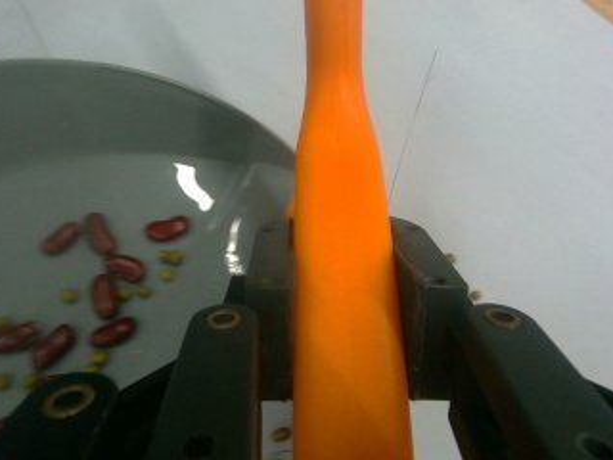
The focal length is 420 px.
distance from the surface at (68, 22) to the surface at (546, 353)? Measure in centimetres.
23.8 cm
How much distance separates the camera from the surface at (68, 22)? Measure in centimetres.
20.0 cm
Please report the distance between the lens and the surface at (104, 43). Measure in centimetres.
19.7 cm
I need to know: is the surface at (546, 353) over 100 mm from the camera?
no
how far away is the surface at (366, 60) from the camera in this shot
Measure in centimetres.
21.3 cm
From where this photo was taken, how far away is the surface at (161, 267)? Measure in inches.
6.0 in
